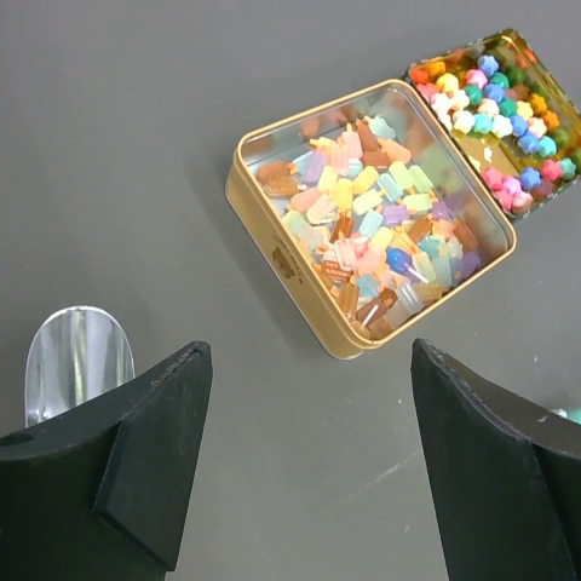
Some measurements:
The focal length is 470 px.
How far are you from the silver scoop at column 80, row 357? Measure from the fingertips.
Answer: About 17.8 cm.
